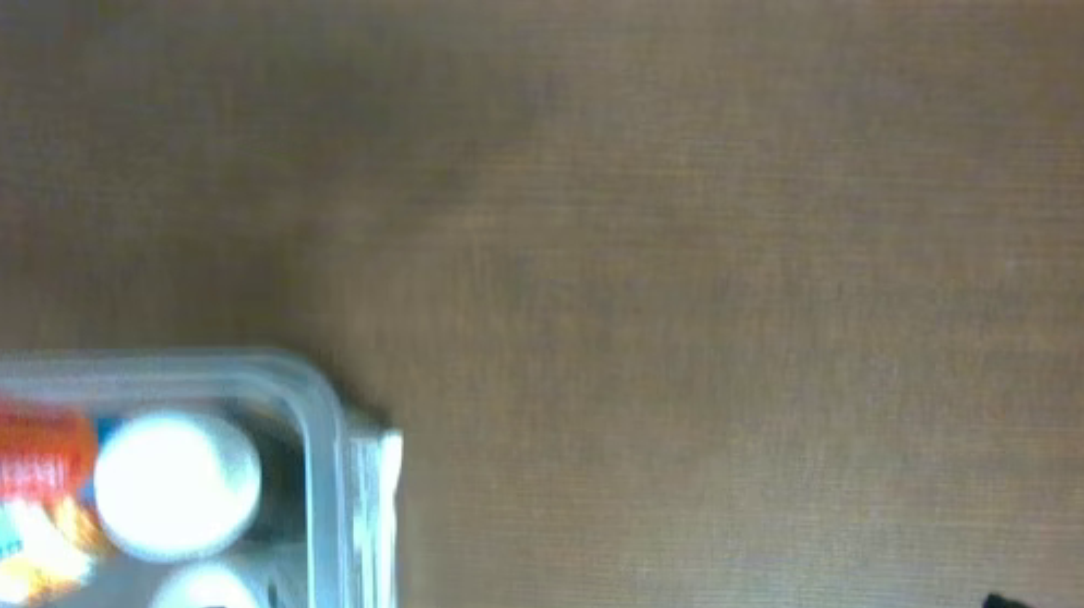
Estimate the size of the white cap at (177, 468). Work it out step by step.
True size ≈ 3.4 cm
Opposite edges: (177, 412), (177, 558)
Apparent size = 558 - 412 = 146 px
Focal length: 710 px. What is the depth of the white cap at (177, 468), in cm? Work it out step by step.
Depth = focal length × true size / apparent size = 710 × 3.4 / 146 = 16.5 cm
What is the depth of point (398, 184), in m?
0.280
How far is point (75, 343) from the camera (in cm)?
27.5
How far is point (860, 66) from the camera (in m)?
0.284
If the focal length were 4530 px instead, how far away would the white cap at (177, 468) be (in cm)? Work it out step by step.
Depth = focal length × true size / apparent size = 4530 × 3.4 / 146 = 105.5 cm
